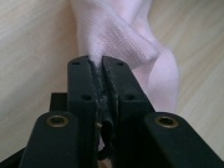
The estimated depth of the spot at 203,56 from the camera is 19.0cm.
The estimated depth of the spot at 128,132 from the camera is 8.0cm.
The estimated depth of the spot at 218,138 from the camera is 16.8cm.
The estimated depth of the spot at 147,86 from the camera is 12.5cm.
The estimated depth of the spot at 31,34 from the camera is 14.2cm.
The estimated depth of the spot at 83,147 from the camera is 8.0cm.
